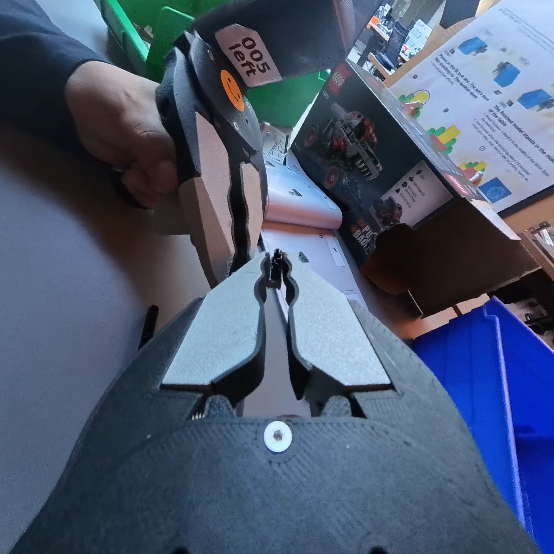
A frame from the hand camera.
How far would I have to move to get from the spot at pixel (x=503, y=82) to the spot at pixel (x=420, y=298) in a straight line, in m?
0.332
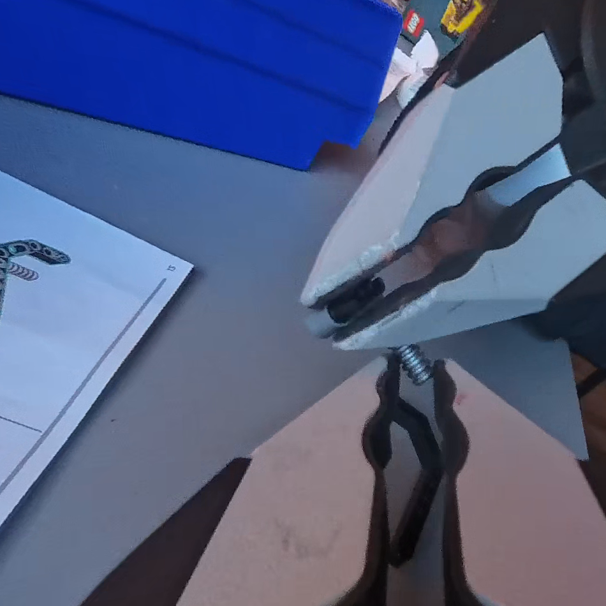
How far would I have to move to get from the spot at pixel (x=581, y=345) to the spot at pixel (x=282, y=274) in a straight line, in m?
0.246
